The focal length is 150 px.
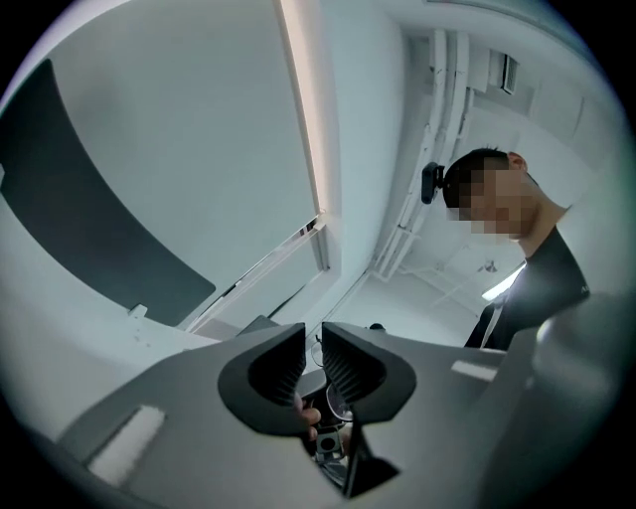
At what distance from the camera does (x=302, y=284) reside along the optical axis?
4.800ft

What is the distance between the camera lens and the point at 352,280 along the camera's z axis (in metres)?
2.110

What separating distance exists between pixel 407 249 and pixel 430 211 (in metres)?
0.562

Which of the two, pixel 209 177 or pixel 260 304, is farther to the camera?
pixel 260 304

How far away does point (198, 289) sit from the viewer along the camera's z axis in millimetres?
418

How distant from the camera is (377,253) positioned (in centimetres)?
221.3

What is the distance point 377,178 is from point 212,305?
1455 millimetres

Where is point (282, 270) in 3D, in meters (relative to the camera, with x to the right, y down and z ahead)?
(-0.225, 0.131, 1.091)

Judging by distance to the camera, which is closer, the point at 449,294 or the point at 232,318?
the point at 232,318

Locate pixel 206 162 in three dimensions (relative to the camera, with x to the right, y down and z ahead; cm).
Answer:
(-36.3, -30.9, 40.1)

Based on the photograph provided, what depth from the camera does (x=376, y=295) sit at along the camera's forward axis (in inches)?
89.59

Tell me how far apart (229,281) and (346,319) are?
6.261 feet

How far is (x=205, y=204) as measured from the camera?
1.558 ft

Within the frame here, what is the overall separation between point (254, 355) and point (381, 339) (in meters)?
0.073

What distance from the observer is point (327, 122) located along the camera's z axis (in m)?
0.536

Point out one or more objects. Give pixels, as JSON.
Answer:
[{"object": "glasses", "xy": [336, 398]}]

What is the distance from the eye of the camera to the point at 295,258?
112.7cm

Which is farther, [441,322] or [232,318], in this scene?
[441,322]
